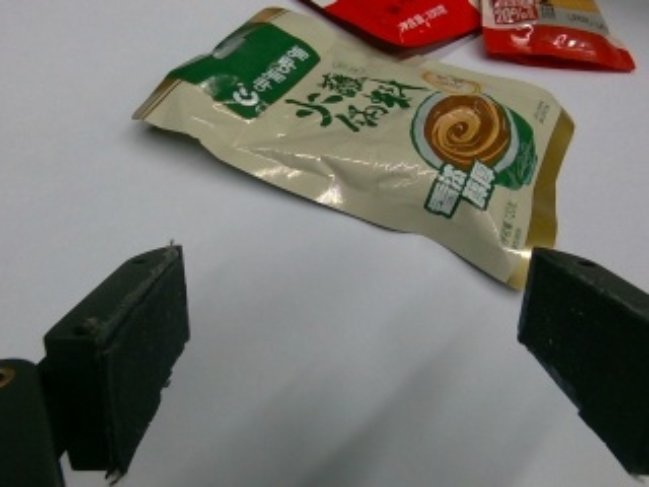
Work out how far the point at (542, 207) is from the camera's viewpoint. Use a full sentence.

The estimated depth of the point at (542, 207) from the camera is 0.173m.

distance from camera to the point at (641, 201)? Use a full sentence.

The point at (641, 201) has a depth from the camera of 0.195m.

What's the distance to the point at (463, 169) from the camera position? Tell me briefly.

The point at (463, 169) lies at roughly 0.174m from the camera.

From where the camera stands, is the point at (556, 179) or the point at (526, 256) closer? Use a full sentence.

Between the point at (556, 179) and the point at (526, 256), the lens is nearest to the point at (526, 256).

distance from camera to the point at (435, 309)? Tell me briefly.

The point at (435, 309) appears at a camera distance of 0.156m.

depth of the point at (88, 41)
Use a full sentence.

The camera sees the point at (88, 41) at a depth of 0.235m.

